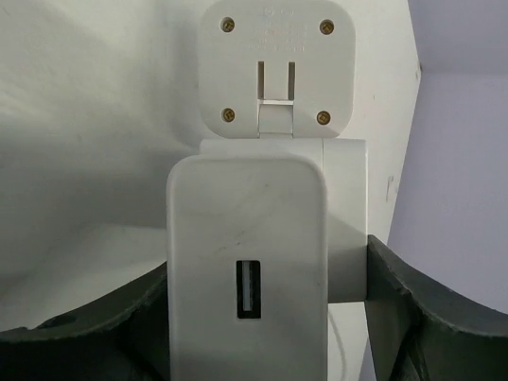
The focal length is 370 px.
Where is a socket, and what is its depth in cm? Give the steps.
Position in the image: (249, 284)
Edges: (248, 260), (248, 318)
Span in pixels = 318 - 260 = 58 px
True span ≈ 1.3 cm
Distance = focal length * true span / span in pixels = 370 * 1.3 / 58 = 8.3 cm
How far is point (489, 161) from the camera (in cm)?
72.7
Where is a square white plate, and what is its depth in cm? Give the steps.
Position in the image: (277, 71)
Edges: (199, 68), (354, 68)
Span in pixels = 354 - 199 = 155 px
True span ≈ 5.8 cm
Distance = focal length * true span / span in pixels = 370 * 5.8 / 155 = 13.8 cm
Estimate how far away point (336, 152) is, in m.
0.131
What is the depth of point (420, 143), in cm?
78.4
